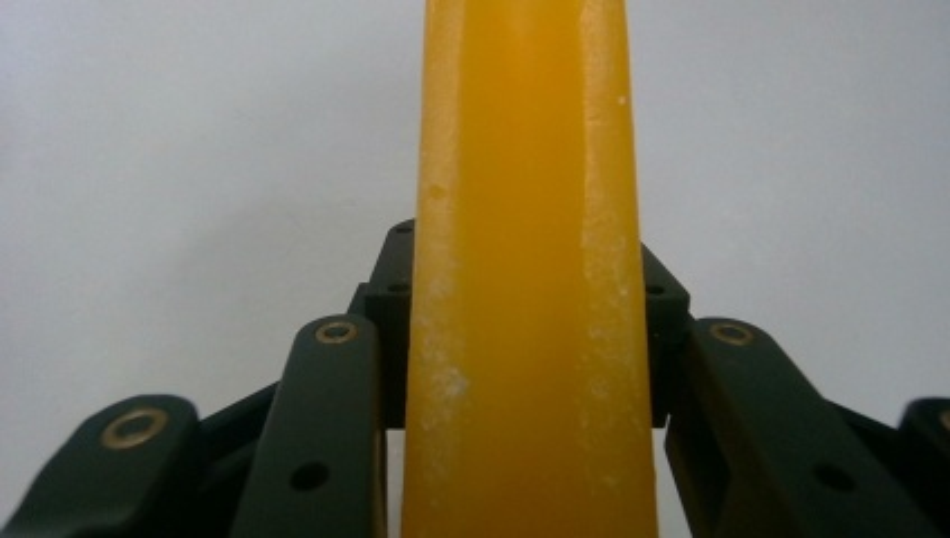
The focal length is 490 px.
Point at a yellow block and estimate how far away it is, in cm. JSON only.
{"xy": [529, 453], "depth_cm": 6.6}
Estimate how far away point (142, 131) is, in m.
0.173
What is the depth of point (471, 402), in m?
0.068
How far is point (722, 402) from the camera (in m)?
0.064
